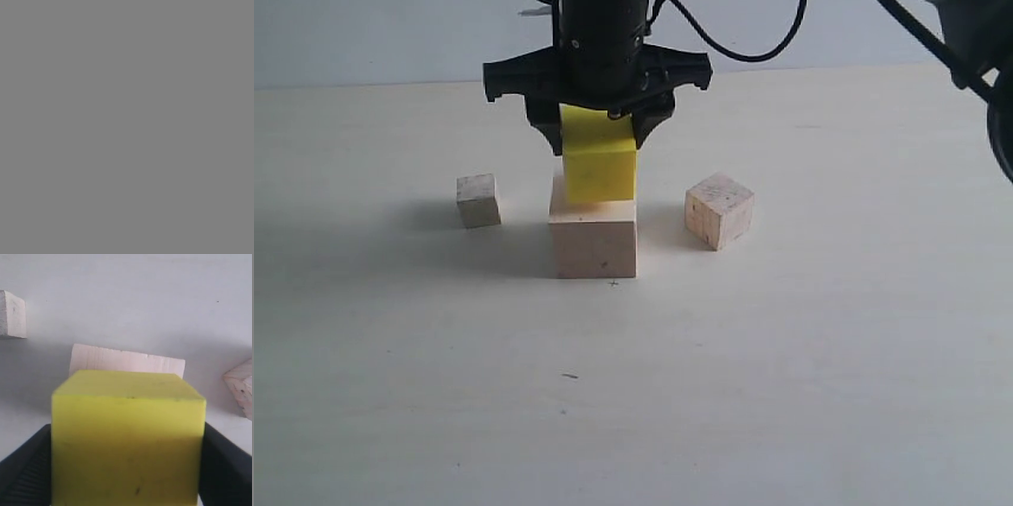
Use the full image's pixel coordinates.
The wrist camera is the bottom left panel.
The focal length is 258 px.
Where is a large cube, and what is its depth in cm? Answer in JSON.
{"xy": [125, 361], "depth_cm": 18.0}
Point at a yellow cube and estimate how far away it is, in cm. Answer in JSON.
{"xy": [127, 433], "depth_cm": 9.4}
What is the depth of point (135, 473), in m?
0.08
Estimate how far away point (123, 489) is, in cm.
9.6
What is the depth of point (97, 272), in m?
0.26
